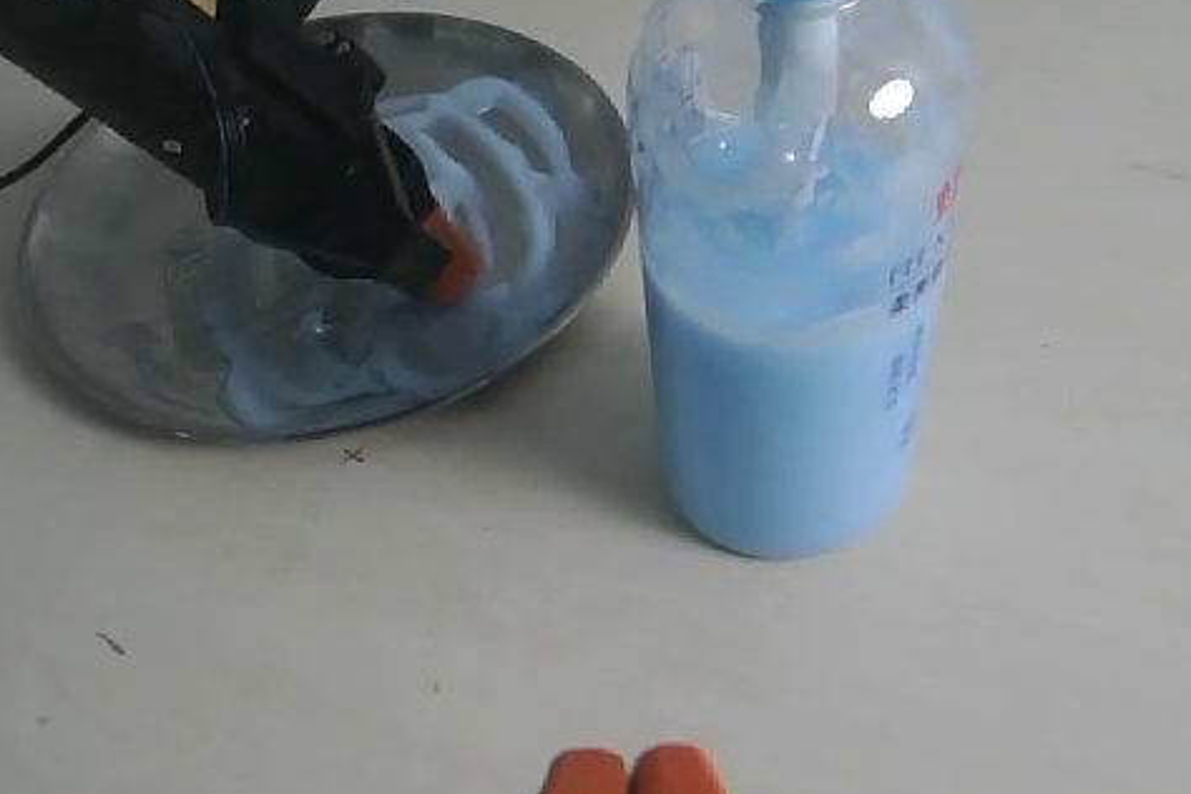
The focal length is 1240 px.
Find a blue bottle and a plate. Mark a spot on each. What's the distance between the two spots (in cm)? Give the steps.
Blue bottle: pixel (802, 325), depth ≈ 32.3 cm
Plate: pixel (94, 272), depth ≈ 52.7 cm
Offset across the image ≈ 27.4 cm
Depth offset = 52.7 − 32.3 = 20.4 cm
Distance = √(offset across the image² + depth offset²) = √(27.4² + 20.4²) = 34.2 cm
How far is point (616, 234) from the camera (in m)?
0.501
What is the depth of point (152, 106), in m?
0.384
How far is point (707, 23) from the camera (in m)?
0.294
